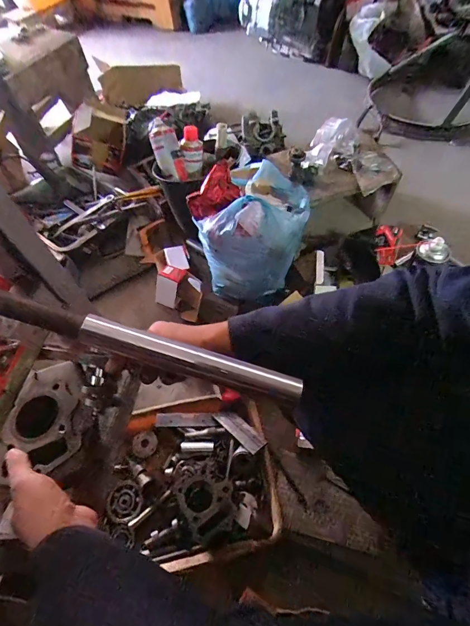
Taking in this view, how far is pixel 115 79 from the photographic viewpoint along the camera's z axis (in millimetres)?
1470

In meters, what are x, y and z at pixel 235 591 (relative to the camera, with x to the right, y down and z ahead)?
(0.000, 0.463, 0.574)

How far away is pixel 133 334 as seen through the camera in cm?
28.0

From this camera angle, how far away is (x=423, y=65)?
56.24 inches

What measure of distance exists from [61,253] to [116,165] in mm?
397

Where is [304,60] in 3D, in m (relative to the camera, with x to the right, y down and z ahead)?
(0.318, -1.158, 1.578)

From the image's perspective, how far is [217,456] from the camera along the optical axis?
0.672m

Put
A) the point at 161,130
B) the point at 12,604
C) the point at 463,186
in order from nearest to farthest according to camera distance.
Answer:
the point at 12,604 → the point at 161,130 → the point at 463,186

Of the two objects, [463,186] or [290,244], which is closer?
[290,244]

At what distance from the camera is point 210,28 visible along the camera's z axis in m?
2.013

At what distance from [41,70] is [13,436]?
1.437 metres

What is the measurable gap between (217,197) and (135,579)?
2.314ft

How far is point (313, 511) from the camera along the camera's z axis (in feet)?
2.061

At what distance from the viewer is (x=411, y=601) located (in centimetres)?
53.5

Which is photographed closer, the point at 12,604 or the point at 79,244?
the point at 12,604

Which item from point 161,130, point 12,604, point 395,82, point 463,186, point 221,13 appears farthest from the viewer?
point 221,13

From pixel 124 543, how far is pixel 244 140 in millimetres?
986

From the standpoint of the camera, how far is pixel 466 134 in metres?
1.254

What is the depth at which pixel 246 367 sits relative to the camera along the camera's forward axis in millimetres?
284

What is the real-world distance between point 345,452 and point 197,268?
2.358 feet

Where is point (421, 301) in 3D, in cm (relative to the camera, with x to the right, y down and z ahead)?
(18.5, -1.1, 34.3)

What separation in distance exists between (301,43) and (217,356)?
1719mm

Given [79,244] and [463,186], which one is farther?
[463,186]
